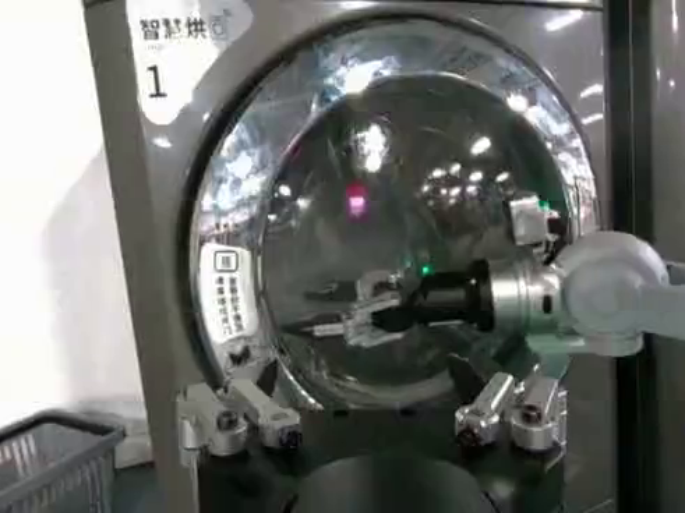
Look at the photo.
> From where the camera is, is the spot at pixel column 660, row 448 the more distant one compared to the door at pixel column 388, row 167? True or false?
true
